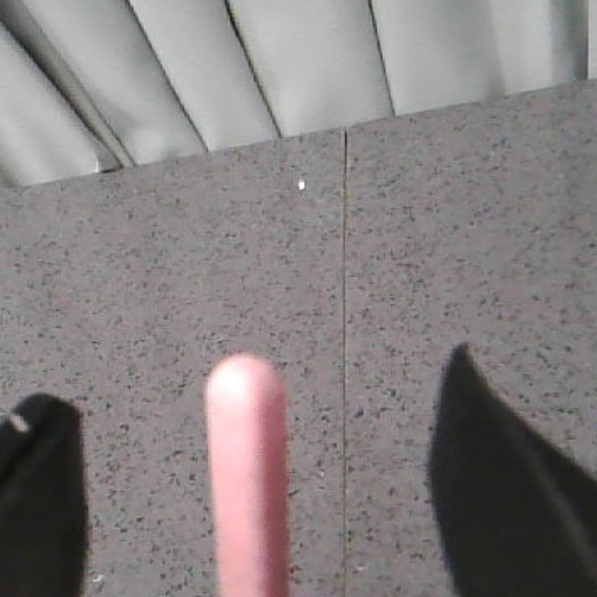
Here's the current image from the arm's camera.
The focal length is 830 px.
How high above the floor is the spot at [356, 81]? 2.8 cm
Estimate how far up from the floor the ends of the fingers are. 18.5 cm
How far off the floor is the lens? 28.0 cm
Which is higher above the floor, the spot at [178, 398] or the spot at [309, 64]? The spot at [309, 64]
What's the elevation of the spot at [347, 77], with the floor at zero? 3.2 cm
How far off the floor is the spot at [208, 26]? 8.2 cm
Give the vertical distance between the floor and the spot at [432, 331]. 0.0 cm
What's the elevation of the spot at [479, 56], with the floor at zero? 2.5 cm
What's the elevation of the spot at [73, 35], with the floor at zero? 9.8 cm
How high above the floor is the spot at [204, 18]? 8.7 cm
